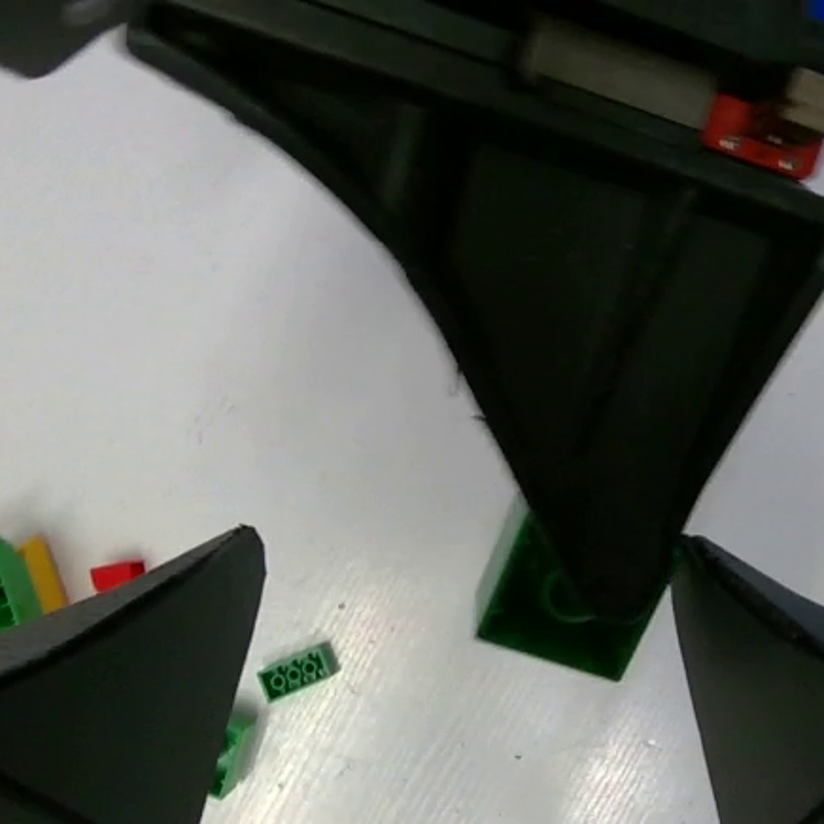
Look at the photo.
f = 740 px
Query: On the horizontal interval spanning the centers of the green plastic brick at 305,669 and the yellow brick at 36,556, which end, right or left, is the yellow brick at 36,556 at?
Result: left
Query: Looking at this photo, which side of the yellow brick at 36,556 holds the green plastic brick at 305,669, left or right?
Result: right
